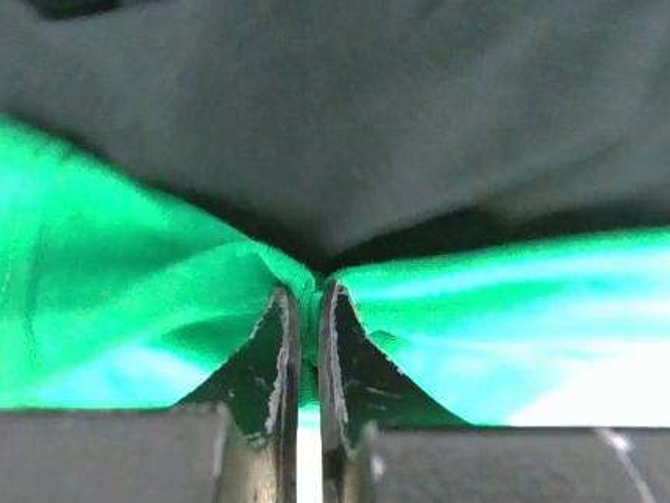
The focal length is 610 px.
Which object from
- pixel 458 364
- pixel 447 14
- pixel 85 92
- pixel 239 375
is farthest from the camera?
pixel 458 364

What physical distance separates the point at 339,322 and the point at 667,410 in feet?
0.533

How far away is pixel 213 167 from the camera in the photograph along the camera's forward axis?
0.485 feet

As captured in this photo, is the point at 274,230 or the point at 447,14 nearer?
the point at 447,14

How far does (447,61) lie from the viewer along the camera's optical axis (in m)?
0.129

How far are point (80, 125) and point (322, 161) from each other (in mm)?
63

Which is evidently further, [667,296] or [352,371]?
[667,296]

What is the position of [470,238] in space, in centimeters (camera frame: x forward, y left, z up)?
(16.2, -3.6, 0.4)

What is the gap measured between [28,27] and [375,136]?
0.087 meters

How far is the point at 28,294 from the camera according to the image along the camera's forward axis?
0.155 meters

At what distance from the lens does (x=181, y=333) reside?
155 millimetres

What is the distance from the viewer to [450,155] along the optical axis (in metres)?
0.139

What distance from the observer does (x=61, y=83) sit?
14.7cm

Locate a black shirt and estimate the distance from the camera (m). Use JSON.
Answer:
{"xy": [436, 50], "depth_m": 0.129}

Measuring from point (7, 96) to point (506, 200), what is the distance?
0.129 meters

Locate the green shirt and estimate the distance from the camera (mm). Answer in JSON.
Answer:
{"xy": [75, 314], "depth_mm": 153}

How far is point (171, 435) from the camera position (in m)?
0.034

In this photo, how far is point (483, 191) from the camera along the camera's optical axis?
5.75 inches

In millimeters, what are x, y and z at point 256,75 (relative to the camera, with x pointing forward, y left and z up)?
(136, 18, 40)
